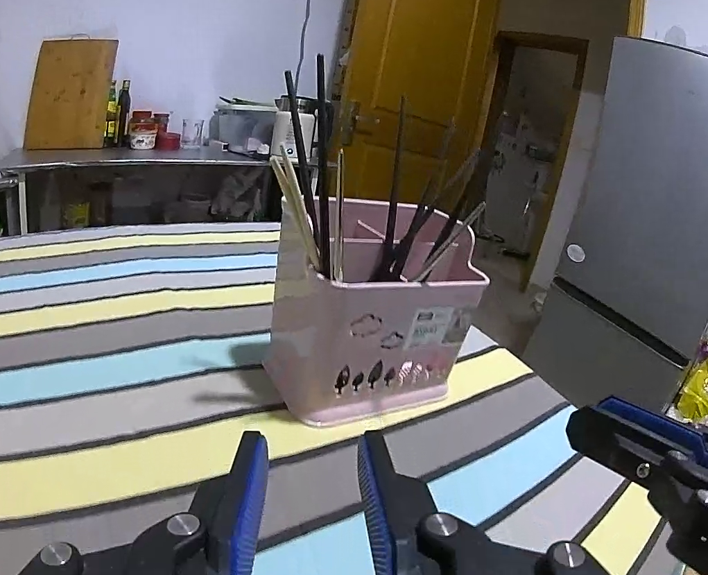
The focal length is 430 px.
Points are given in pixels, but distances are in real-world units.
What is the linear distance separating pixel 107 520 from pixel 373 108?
1722 mm

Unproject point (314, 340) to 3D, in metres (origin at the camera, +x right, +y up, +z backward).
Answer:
(-0.026, -0.035, -0.276)

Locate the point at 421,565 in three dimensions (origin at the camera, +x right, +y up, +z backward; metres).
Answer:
(0.014, -0.051, -0.067)

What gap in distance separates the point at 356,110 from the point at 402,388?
1.502 meters

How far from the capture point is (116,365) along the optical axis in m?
0.300

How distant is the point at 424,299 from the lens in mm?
292

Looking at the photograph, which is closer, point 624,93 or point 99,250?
point 99,250

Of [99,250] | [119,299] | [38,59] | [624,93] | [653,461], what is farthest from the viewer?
[38,59]

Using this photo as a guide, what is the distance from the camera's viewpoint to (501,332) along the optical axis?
7.527ft

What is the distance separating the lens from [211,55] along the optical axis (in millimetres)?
1510

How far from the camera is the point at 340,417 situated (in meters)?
0.302

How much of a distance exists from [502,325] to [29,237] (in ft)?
7.682

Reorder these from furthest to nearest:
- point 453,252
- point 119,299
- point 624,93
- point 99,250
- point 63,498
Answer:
point 624,93, point 99,250, point 119,299, point 453,252, point 63,498

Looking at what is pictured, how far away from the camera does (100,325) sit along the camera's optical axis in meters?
0.344

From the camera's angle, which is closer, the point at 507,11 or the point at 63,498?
the point at 63,498

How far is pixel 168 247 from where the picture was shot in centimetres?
55.7

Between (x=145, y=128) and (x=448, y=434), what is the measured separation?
1573 mm

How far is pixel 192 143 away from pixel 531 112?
3.286 metres

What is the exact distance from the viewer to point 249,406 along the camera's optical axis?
0.968 feet

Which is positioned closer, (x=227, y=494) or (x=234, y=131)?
(x=227, y=494)

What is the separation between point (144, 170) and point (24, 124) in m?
0.550

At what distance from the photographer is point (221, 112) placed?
150.7 centimetres

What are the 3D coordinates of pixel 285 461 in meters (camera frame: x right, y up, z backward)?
(-0.043, -0.111, -0.253)
